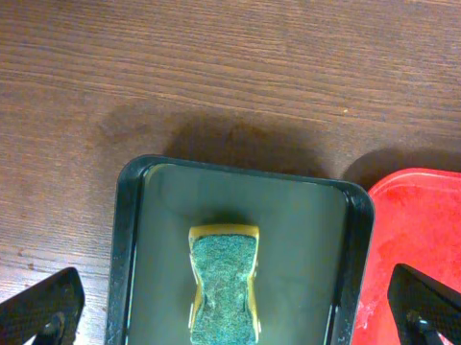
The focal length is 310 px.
How far is the sponge from the closed-fingertip point along each camera axis (x forward, y right, z down)? Report x, y, z in millimetres, measured from the fingertips. (150, -11, 86)
